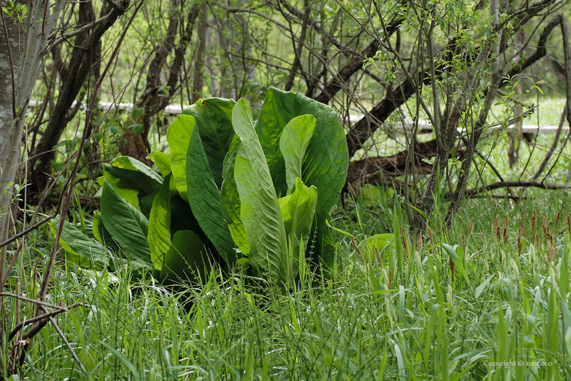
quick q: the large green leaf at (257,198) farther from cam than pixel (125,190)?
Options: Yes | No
No
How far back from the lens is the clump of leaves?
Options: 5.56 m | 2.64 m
2.64 m
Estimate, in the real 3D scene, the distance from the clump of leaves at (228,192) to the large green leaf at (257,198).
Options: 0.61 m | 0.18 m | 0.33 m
0.18 m
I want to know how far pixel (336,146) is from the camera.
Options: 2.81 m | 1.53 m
2.81 m
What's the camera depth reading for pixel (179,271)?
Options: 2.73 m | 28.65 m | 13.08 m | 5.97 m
2.73 m
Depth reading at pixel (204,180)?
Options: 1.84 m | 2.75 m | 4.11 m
2.75 m
